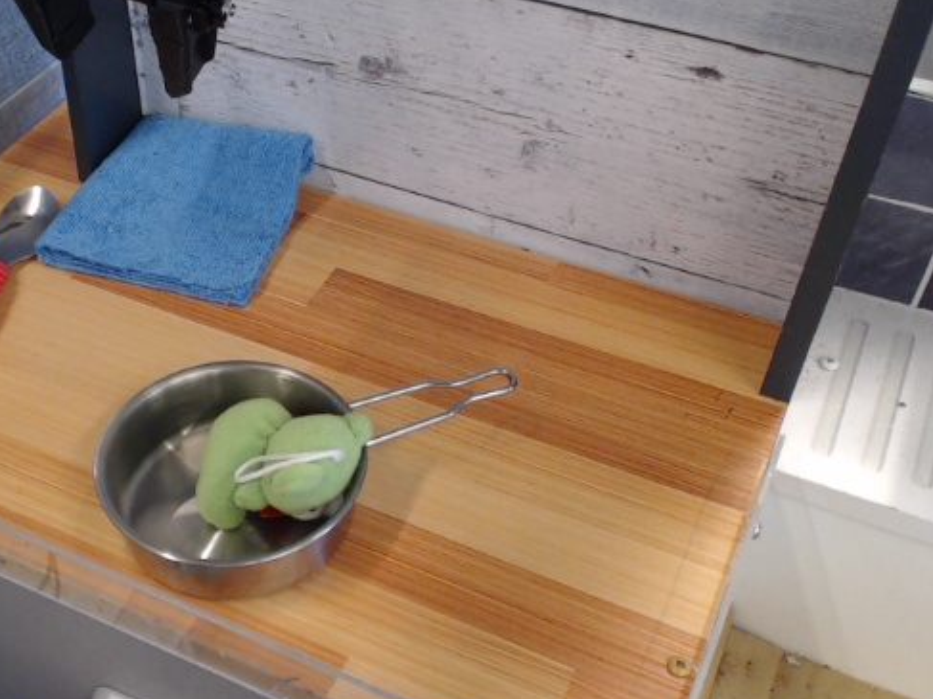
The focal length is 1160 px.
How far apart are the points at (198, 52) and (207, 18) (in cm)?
3.5
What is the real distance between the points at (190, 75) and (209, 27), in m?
0.021
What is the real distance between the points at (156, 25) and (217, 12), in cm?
2.4
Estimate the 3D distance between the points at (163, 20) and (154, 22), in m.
0.005
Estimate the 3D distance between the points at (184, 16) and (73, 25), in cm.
7.8
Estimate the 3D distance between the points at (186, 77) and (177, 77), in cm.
0.4
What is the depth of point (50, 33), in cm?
46.3
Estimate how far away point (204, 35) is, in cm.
46.0
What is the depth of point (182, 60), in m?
0.440
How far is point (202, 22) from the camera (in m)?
0.431
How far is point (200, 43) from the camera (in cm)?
46.0
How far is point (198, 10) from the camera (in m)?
0.426
